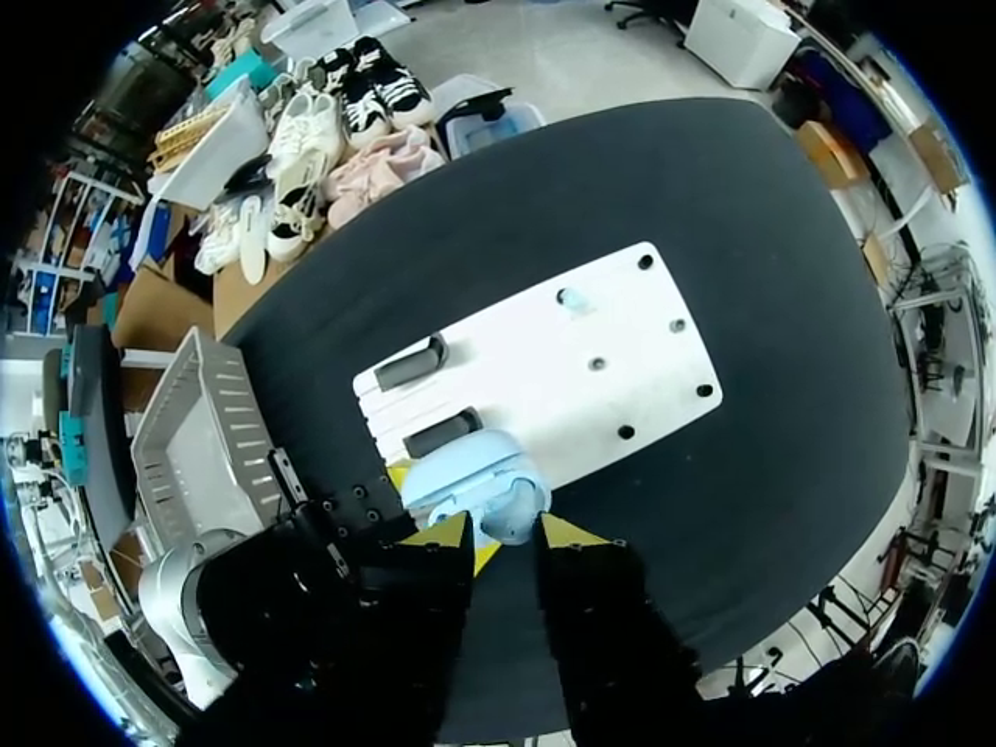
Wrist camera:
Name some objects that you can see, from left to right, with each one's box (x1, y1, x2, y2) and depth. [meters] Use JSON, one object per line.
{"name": "white shoe", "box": [238, 196, 268, 285], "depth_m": 0.528}
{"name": "white shoe", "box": [266, 149, 328, 261], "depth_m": 0.493}
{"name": "white board with holes", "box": [353, 243, 722, 489], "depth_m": 0.255}

